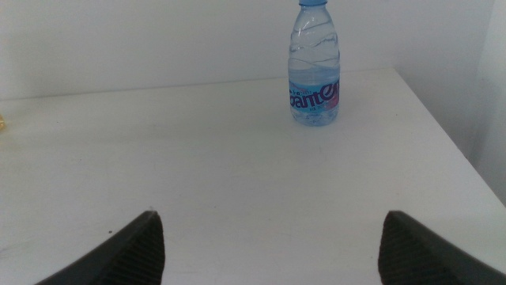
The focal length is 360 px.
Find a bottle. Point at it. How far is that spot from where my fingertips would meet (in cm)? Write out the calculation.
Where the fingertips would meet: at (269, 240), depth ≈ 11.9 cm
Bottle: at (313, 62), depth ≈ 42.5 cm
Ahead = object depth - fingertip depth = 42.5 - 11.9 = 30.6 cm
Right of the fingertips ≈ 7.1 cm
Down from the fingertips ≈ -13.0 cm
Straight-line distance = √(ahead² + right² + down²) = √(30.6² + 7.1² + (-13.0)²) = 34.0 cm
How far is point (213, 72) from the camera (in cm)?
61.8
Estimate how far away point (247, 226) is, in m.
0.33
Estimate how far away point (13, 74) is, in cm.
62.7
